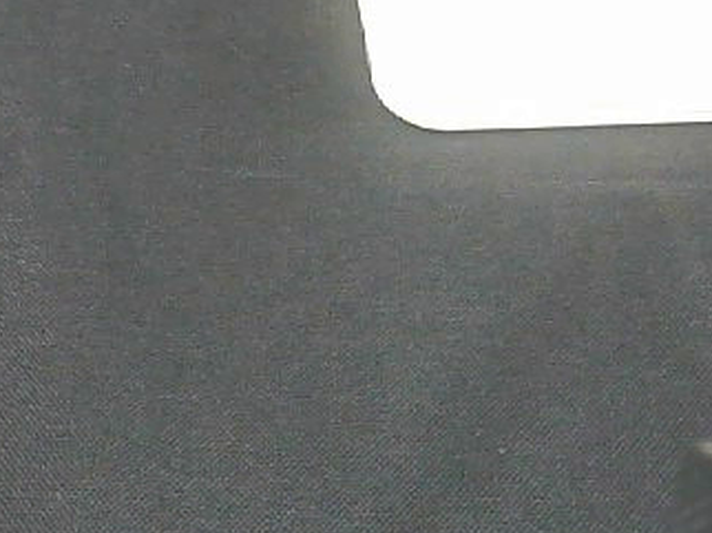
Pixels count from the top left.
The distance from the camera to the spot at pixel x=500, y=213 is 18 in.
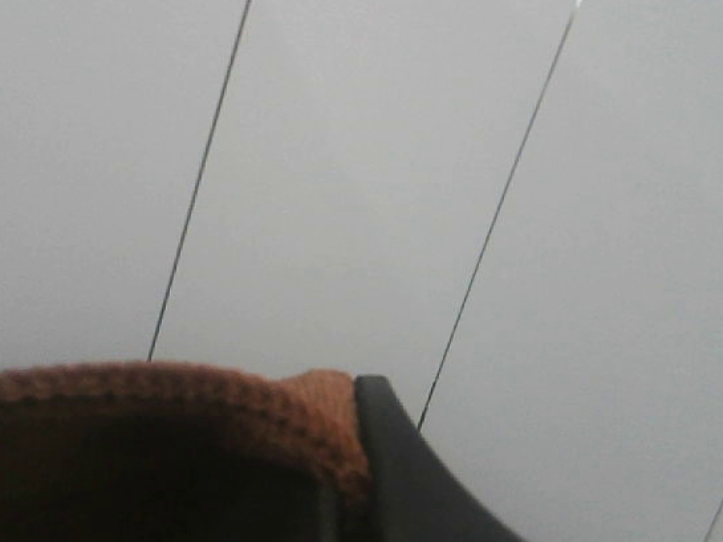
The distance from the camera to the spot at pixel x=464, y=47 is 26 in.
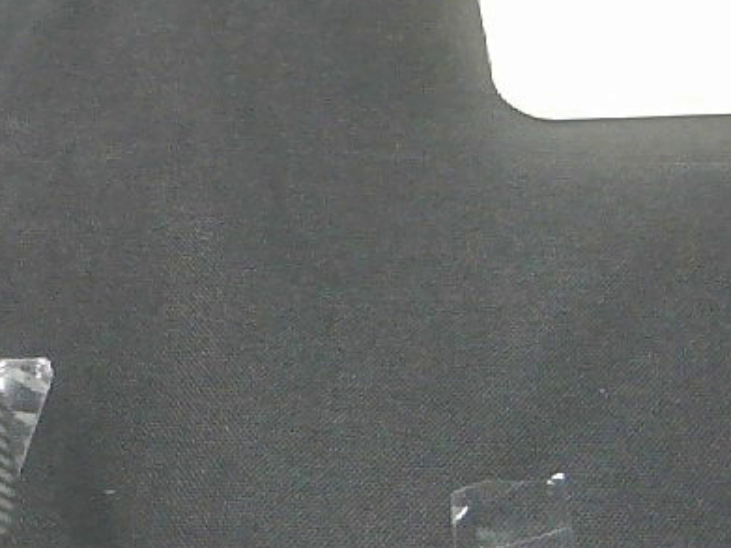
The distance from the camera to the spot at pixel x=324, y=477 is 15 in.
